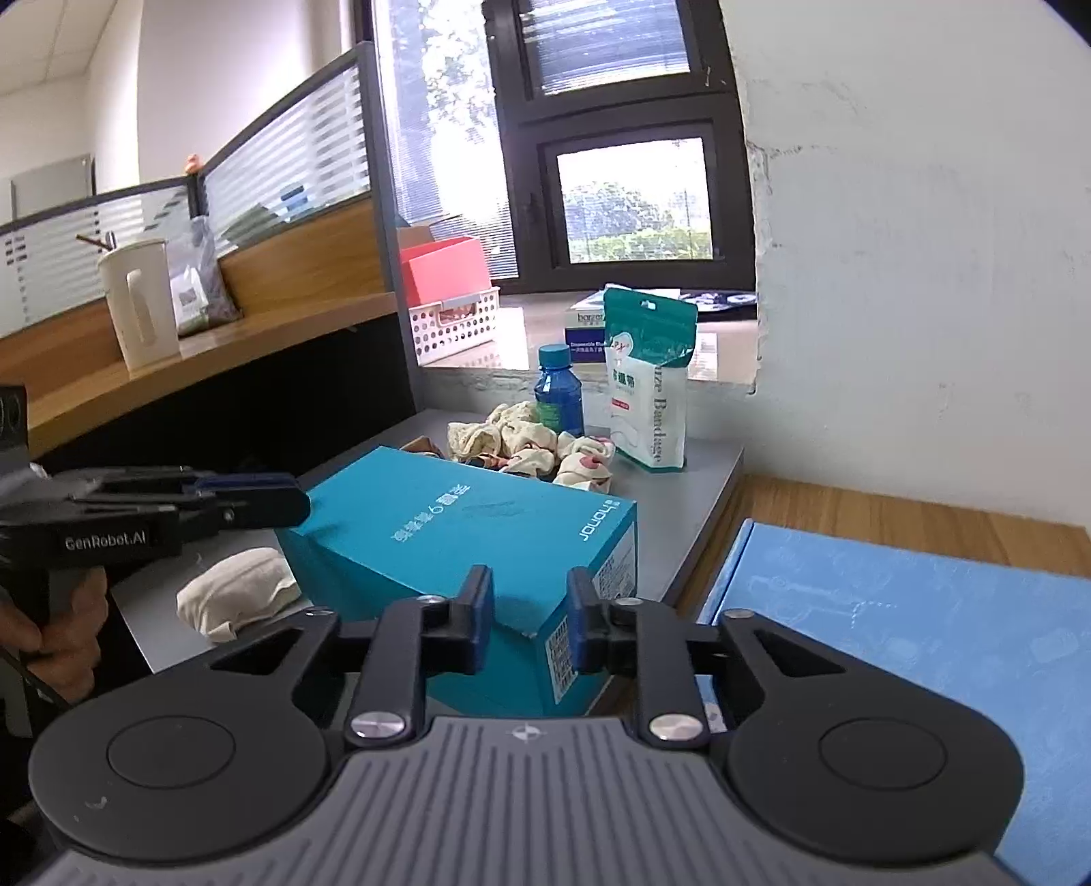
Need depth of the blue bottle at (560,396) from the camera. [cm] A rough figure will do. 45
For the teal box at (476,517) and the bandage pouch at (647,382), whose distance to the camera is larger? bandage pouch
